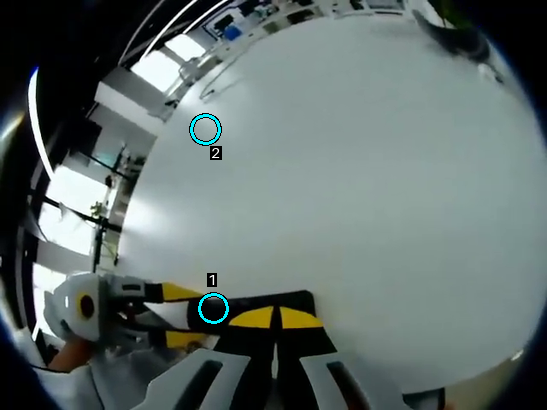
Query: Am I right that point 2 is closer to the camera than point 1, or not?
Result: Nope
